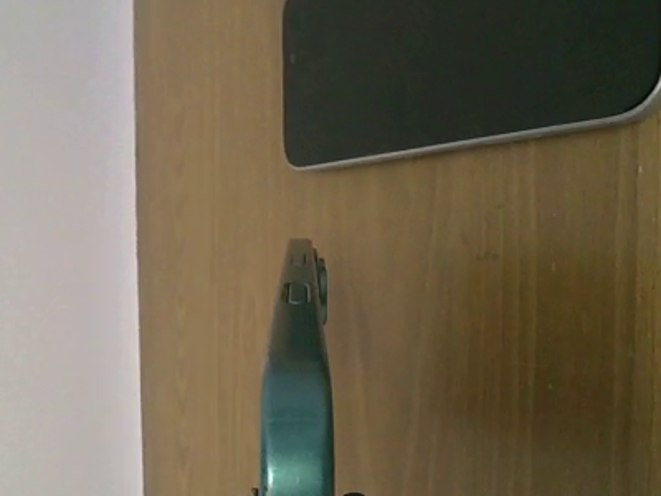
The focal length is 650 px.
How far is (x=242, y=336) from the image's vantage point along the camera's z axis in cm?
30.7

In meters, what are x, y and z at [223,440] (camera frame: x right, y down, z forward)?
(-0.054, 0.097, 0.319)

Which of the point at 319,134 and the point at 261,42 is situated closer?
the point at 319,134

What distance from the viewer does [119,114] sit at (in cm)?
43.3

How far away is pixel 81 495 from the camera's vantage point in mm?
405

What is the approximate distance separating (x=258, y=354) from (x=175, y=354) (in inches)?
3.47

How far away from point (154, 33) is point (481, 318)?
281 millimetres

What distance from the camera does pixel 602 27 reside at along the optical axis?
0.162m

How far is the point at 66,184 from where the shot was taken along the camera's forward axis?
16.14 inches

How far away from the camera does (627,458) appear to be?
0.161 m

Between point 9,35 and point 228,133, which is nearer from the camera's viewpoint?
point 228,133

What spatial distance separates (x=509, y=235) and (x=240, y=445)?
0.594ft

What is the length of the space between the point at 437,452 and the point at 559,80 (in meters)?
0.118

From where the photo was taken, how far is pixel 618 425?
0.163m

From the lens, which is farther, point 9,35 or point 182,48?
point 9,35

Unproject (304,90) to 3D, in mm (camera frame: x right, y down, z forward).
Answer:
(-10, -59, 251)

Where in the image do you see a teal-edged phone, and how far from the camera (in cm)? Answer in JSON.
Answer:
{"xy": [299, 379], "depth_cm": 7.8}

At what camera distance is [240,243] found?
308 millimetres
